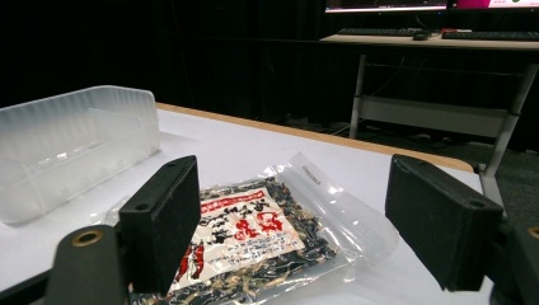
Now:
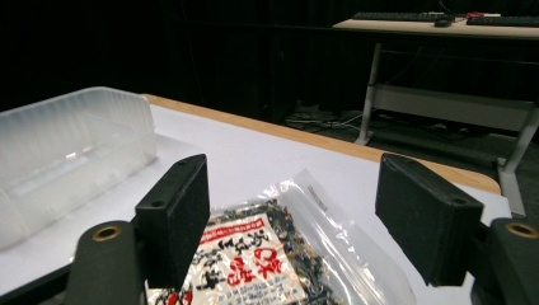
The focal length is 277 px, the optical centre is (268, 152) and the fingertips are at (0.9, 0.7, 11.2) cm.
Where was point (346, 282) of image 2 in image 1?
[340, 235]
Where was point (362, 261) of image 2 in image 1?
[353, 219]
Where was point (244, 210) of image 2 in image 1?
[245, 186]
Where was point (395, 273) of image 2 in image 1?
[383, 228]
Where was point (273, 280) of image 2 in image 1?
[275, 235]
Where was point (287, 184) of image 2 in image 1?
[283, 167]
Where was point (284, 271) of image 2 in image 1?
[284, 228]
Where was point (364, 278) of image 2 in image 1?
[355, 232]
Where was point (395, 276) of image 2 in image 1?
[384, 227]
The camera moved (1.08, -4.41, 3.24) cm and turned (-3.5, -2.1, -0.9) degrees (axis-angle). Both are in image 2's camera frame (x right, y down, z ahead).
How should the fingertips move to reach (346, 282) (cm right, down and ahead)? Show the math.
In image 1: (340, 235)
Lens distortion: small
Without the rotation = (340, 235) rotated by (3.5, 2.1, 0.9) degrees = (348, 219)
Disparity in y = 219 - 282 = -63 px
Pixels from centre = 219 - 152 = 67 px
Depth = (focal length · move down - pixels from centre · move ahead) / disparity = (277 · (-4.41) - 67 · 3.24) / (-63) = (-1221.57 - 217.08) / (-63) = -1438.65 / (-63) = 22.8 cm
Right of the camera = (x - centre x) · depth / focal length = (346 - 268) · 22.8 / 277 = 6.4 cm
Down from the camera = (y - centre y) · depth / focal length = (282 - 152) · 22.8 / 277 = 10.7 cm
Offset = (right, down, depth) - fingertips = (6.4, 10.7, 22.8) - (0.9, 0.7, 11.2) = (5.5, 10.0, 11.6) cm
Between the fingers? no
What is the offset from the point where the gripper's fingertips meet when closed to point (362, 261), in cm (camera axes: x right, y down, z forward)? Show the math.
In image 1: (353, 219)
Lens distortion: small
Without the rotation = (353, 219) rotated by (3.5, 2.1, 0.9) degrees = (362, 203)
Disparity in y = 203 - 261 = -58 px
Pixels from centre = 203 - 152 = 51 px
Depth = (focal length · move down - pixels from centre · move ahead) / disparity = (277 · (-4.41) - 51 · 3.24) / (-58) = (-1221.57 - 165.24) / (-58) = -1386.81 / (-58) = 23.9 cm
Right of the camera = (x - centre x) · depth / focal length = (362 - 268) · 23.9 / 277 = 8.1 cm
Down from the camera = (y - centre y) · depth / focal length = (261 - 152) · 23.9 / 277 = 9.4 cm
Offset = (right, down, depth) - fingertips = (8.1, 9.4, 23.9) - (0.9, 0.7, 11.2) = (7.2, 8.7, 12.7) cm
Between the fingers? no
